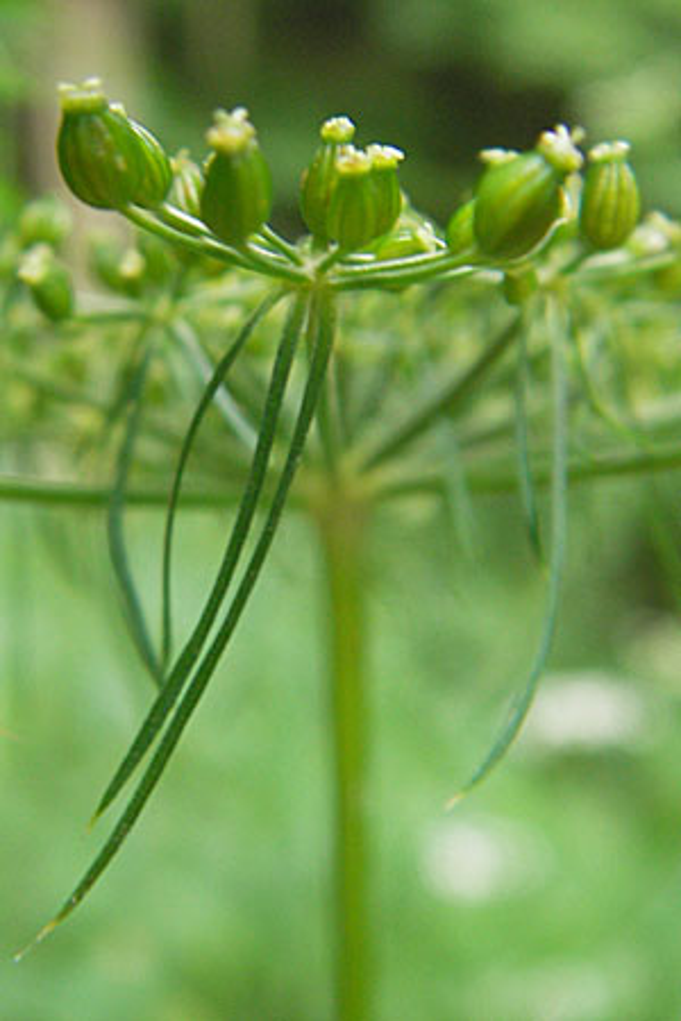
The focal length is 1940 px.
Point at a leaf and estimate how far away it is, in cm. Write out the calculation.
Location: (225, 627)
Edges: (17, 958), (330, 305)
Size in pixels = √((330 - 17)² + (958 - 305)²) = 724 px
Actual size ≈ 1.7 cm
Distance from the camera = focal length · actual size / size in pixels = 1940 · 1.7 / 724 = 4.6 cm
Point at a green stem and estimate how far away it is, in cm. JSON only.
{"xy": [439, 400], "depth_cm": 6.1}
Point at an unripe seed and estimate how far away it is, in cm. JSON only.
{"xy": [234, 180], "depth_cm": 4.2}
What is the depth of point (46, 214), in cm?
6.0
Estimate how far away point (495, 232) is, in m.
0.044
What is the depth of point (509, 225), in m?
0.043
